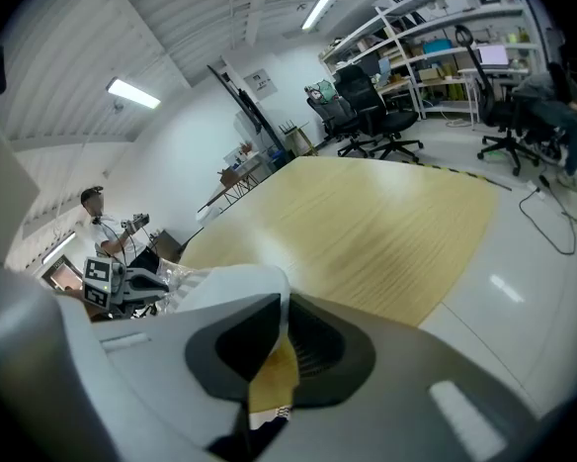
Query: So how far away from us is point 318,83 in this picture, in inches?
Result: 59.9 inches.
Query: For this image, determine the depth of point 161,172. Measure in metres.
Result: 2.493 metres.
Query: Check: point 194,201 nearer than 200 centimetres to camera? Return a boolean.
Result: False
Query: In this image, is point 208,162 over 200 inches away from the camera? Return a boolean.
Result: False
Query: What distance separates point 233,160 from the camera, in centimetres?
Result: 204.8 centimetres.
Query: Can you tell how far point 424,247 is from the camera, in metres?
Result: 0.113 metres.
